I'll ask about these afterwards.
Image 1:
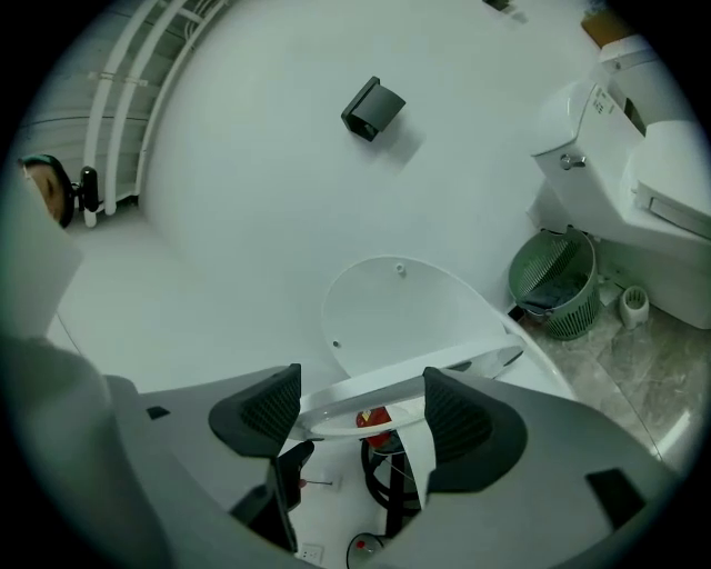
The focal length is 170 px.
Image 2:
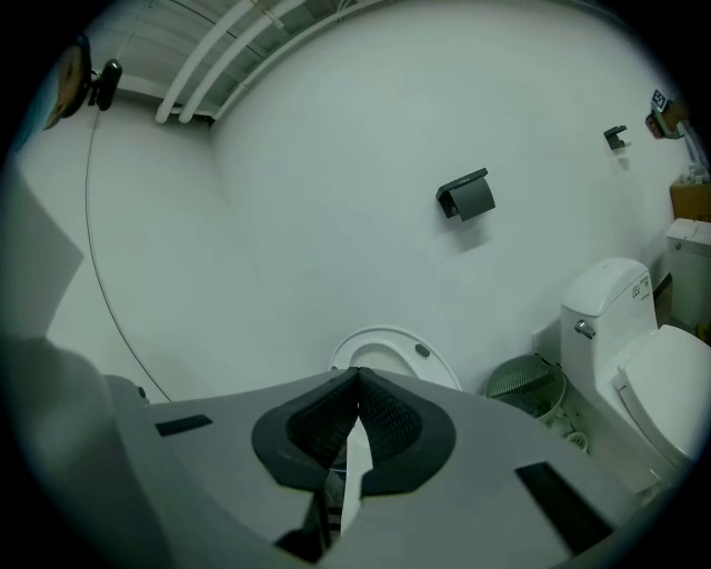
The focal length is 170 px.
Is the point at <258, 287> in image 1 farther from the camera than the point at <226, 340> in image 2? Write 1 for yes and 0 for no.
1
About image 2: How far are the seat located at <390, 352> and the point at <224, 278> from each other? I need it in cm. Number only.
90.1
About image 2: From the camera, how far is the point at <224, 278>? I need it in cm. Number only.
76.8
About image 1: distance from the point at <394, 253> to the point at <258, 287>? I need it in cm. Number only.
70.2
